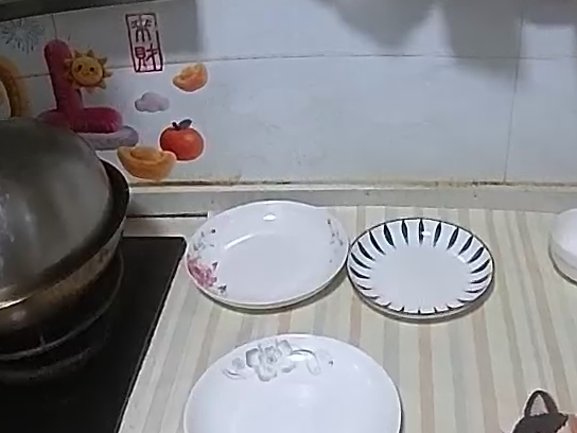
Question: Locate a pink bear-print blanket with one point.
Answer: pink bear-print blanket not found

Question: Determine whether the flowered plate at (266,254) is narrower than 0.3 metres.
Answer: yes

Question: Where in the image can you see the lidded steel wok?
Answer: (4,222)

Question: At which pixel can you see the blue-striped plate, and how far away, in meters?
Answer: (420,267), 0.835 metres

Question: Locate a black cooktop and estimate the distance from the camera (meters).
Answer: (76,382), 0.693 metres

